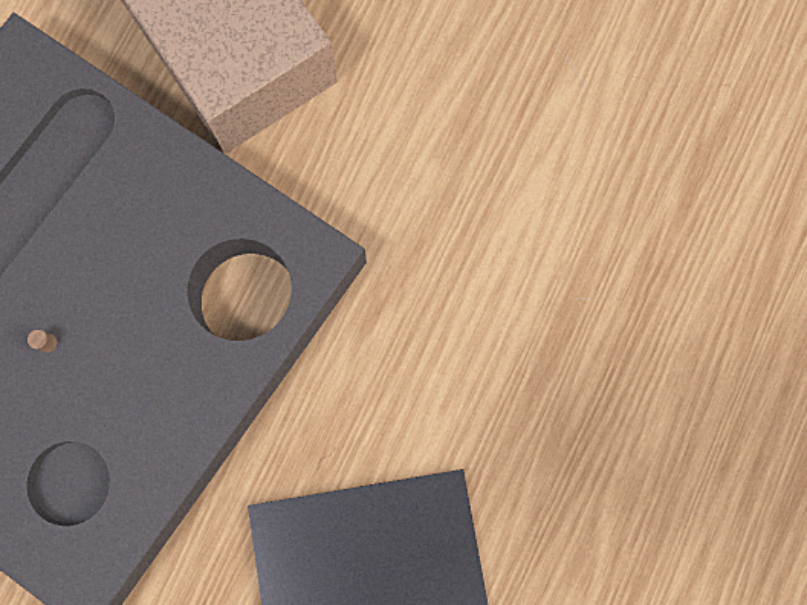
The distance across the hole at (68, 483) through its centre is 30 millimeters.
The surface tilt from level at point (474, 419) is 0 degrees.
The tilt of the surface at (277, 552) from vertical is 90 degrees.
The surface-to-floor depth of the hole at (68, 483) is 7 millimeters.
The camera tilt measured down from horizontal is 79 degrees.
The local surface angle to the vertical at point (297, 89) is 0 degrees.
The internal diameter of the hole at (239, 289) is 38 millimeters.
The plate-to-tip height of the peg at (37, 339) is 9 millimeters.
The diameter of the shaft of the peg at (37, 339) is 7 millimeters.
